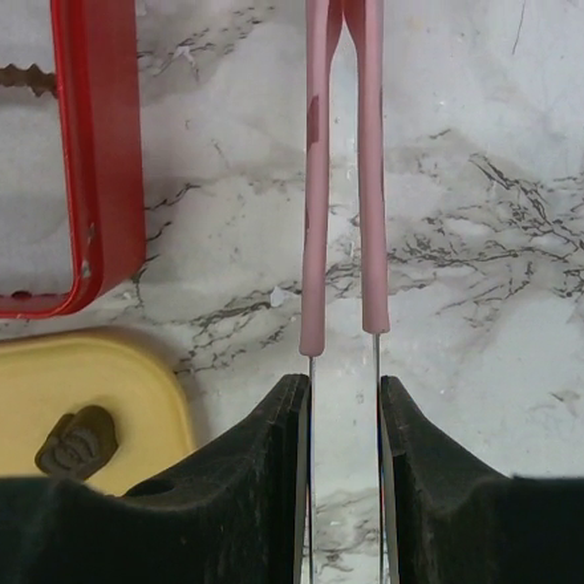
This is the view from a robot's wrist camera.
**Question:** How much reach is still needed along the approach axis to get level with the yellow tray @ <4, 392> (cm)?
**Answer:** 2.4 centimeters

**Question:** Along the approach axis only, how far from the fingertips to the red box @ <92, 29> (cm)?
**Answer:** 5.9 centimeters

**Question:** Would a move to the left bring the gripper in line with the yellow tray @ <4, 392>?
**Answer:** Yep

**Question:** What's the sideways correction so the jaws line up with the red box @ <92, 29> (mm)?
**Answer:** 62 millimeters left

